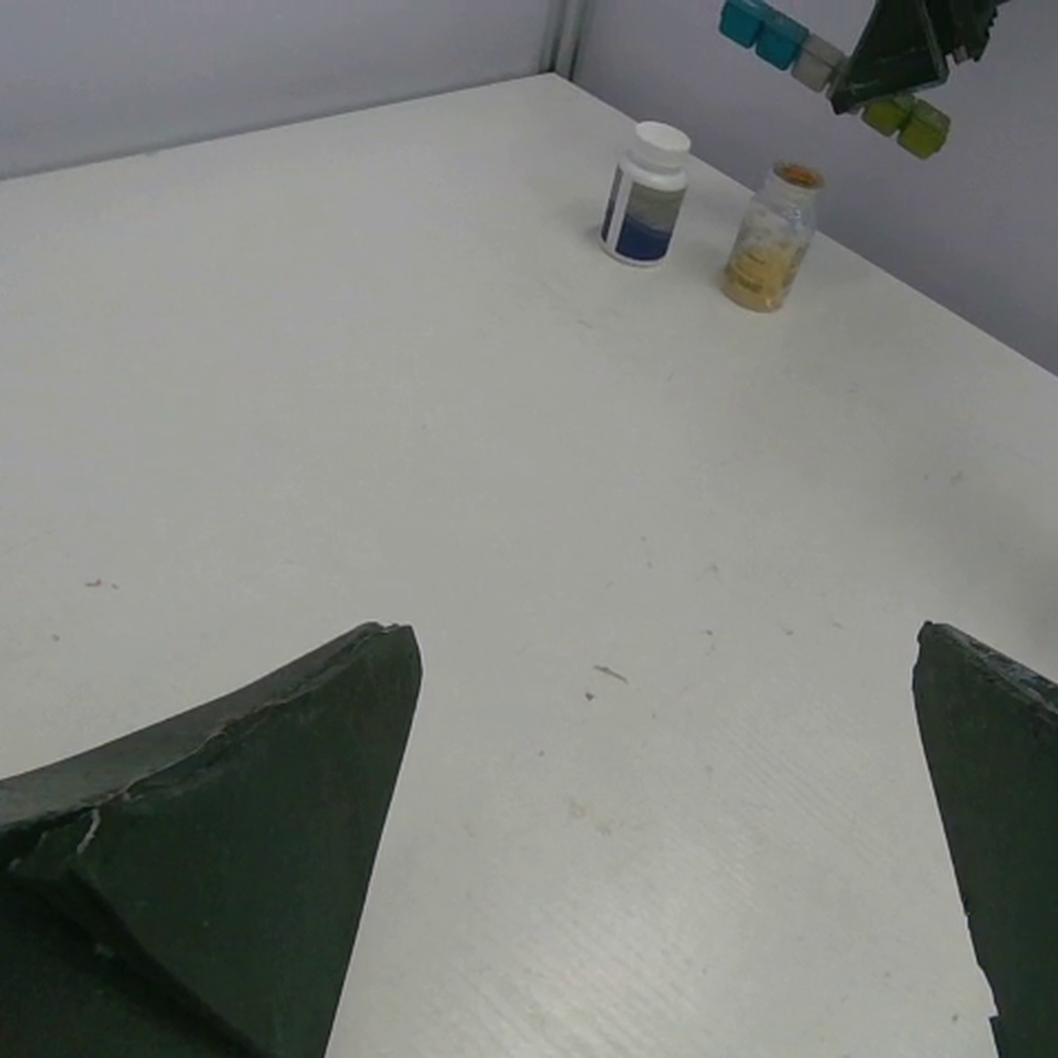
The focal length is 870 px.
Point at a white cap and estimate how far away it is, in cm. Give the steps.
Position in the image: (662, 148)
Opposite edges: (634, 139), (688, 153)
Apparent span = sqrt((688 - 634)^2 + (153 - 139)^2) = 56 px
Real span: about 3.7 cm
Distance from the camera = focal length * real span / apparent span = 870 * 3.7 / 56 = 57.5 cm
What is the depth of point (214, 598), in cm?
36.1
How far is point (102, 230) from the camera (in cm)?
49.7
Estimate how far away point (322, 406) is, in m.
0.45
